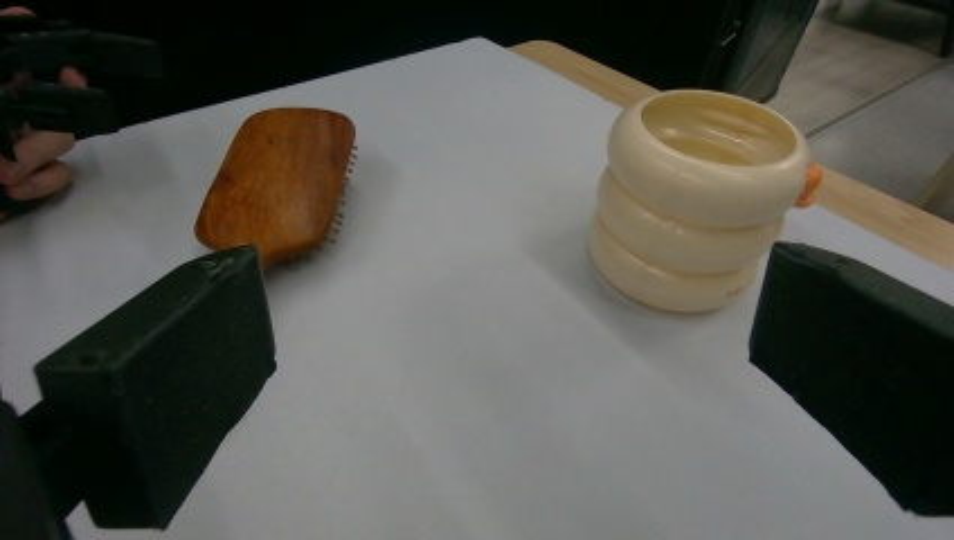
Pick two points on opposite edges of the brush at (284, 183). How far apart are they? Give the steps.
Real size ~ 8.3 cm
Edges: (223, 162), (340, 203)
Apparent size = sqrt((340 - 223)**2 + (203 - 162)**2) = 124 px
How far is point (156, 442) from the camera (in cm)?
6.0
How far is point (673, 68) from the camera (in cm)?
144.4
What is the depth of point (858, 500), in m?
0.217
